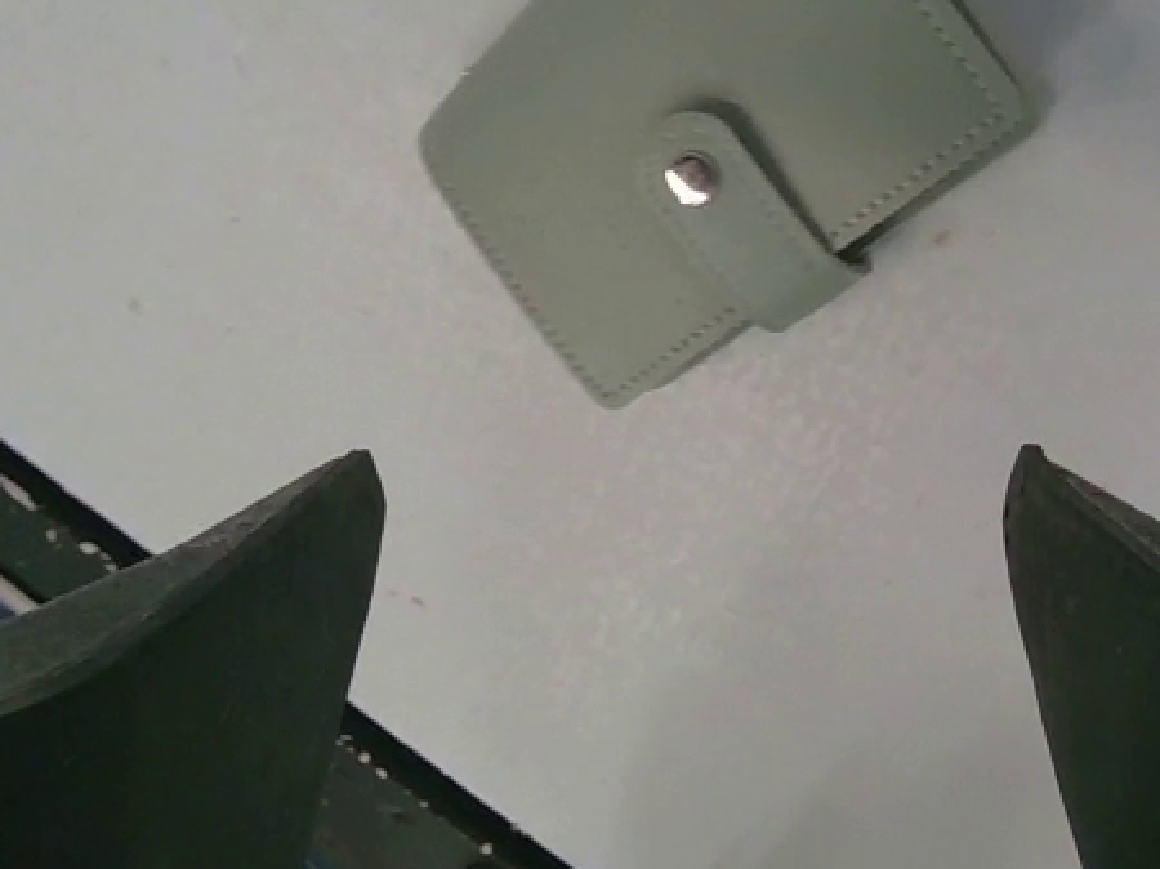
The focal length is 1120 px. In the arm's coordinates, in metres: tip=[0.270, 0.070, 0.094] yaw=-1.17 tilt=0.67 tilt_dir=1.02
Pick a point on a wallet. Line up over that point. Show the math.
Wallet: pixel (741, 83)
Spot straight below the gripper: (871, 299)
Error right in the image ≈ -0.020 m
Error up in the image ≈ 0.043 m
Image right, in the arm's axes = (cos(yaw), sin(yaw)) = (cos(-1.17), sin(-1.17)) = (0.390, -0.921)
Image up, in the arm's axes = (-sin(yaw), cos(yaw)) = (0.921, 0.390)
Move = error right × image right + error up × image up = -0.020 × (0.390, -0.921) + 0.043 × (0.921, 0.390) = (0.032, 0.035) m
New position = tip + move = (0.270, 0.070) + (0.032, 0.035) = (0.302, 0.105) m
Distance to move = √(0.032² + 0.035²) = 0.047 m
Lined up before moving (within 0.02 m)? 0.047 ≥ 0.02, so no
